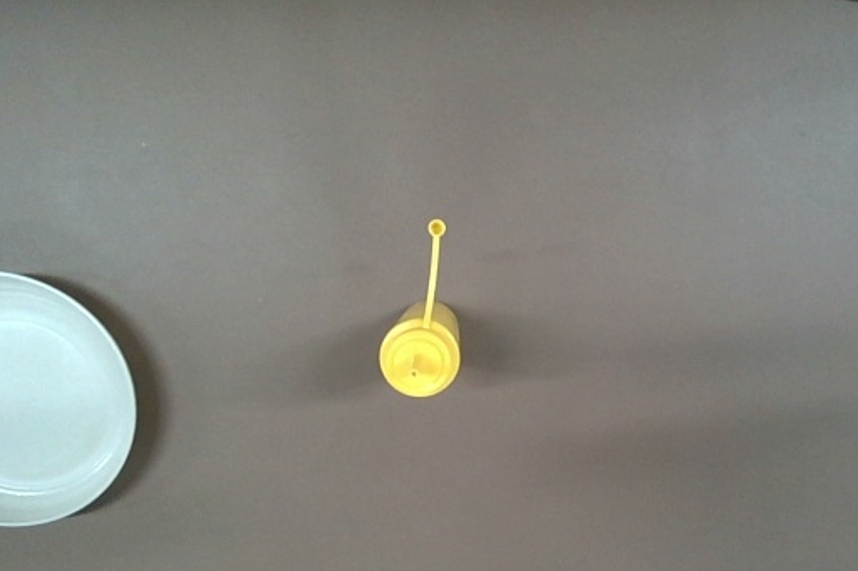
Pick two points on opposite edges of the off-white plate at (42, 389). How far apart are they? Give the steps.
True size ≈ 18.9 cm
Edges: (43, 283), (43, 523)
Size in pixels = 523 − 283 = 240 px
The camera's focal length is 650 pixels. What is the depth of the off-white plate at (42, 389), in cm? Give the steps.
Depth = focal length × true size / size in pixels = 650 × 18.9 / 240 = 51.2 cm
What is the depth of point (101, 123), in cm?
48.0
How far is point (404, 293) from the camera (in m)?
0.517
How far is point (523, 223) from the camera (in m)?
0.513
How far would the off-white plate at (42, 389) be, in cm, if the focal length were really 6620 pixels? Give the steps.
Depth = focal length × true size / size in pixels = 6620 × 18.9 / 240 = 521.3 cm
